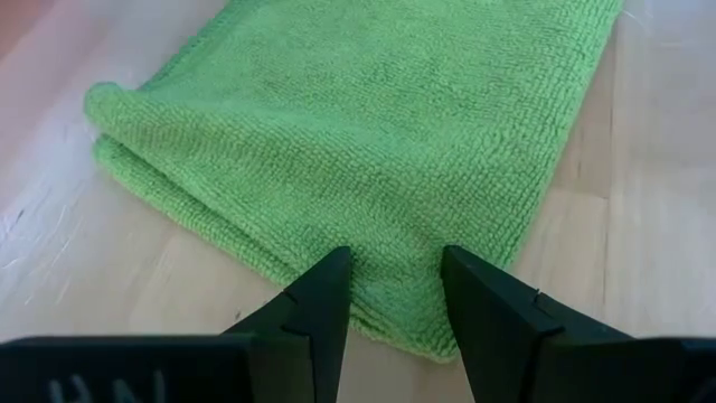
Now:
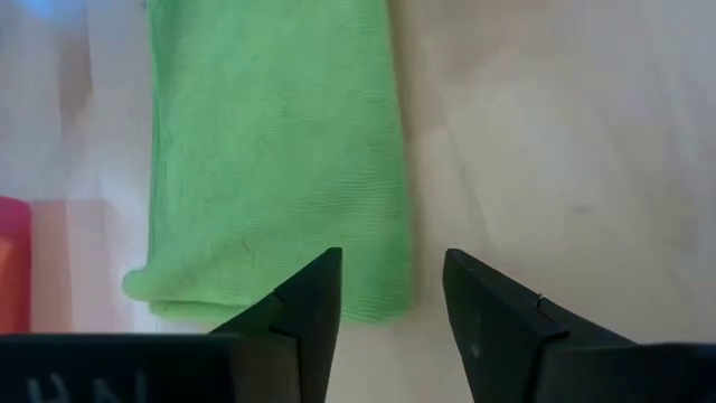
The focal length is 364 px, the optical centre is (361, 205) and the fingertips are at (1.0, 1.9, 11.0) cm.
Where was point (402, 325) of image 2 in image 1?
[430, 371]
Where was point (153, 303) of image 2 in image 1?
[103, 140]
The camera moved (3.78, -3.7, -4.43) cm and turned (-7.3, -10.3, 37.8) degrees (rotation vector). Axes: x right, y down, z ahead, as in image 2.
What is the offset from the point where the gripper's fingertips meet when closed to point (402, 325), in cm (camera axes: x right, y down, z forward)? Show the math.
In image 1: (430, 371)
Lens distortion: small
Corrected for the turn = (430, 371) rotated by (7.3, 10.3, -37.8) degrees = (570, 231)
Parallax in x = 570 - 402 = 168 px
Pixels from centre = 570 - 361 = 209 px
Depth = (focal length · move right - pixels from centre · move ahead) / parallax = (364 · 3.78 - 209 · (-4.43)) / 168 = (1375.92 - (-925.87)) / 168 = 2301.79 / 168 = 13.7 cm
Right of the camera = (x - centre x) · depth / focal length = (402 - 361) · 13.7 / 364 = 1.5 cm
Down from the camera = (y - centre y) · depth / focal length = (325 - 205) · 13.7 / 364 = 4.5 cm
From the fingertips = (right, down, depth) - fingertips = (1.5, 4.5, 13.7) - (1.0, 1.9, 11.0) = (0.5, 2.6, 2.7) cm
Between the fingers? no
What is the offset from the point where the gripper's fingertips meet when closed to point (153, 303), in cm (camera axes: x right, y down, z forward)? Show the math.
In image 1: (103, 140)
Lens distortion: small
Corrected for the turn = (103, 140) rotated by (7.3, 10.3, -37.8) degrees = (186, 241)
Parallax in y = 241 - 303 = -62 px
Pixels from centre = 241 - 205 = 36 px
Depth = (focal length · move down - pixels from centre · move ahead) / parallax = (364 · (-3.7) - 36 · (-4.43)) / (-62) = (-1346.8 - (-159.48)) / (-62) = -1187.32 / (-62) = 19.2 cm
Right of the camera ≈ -11.1 cm
Down from the camera ≈ 5.3 cm
From the fingertips = (right, down, depth) - fingertips = (-11.1, 5.3, 19.2) - (1.0, 1.9, 11.0) = (-12.1, 3.4, 8.2) cm
Between the fingers? no
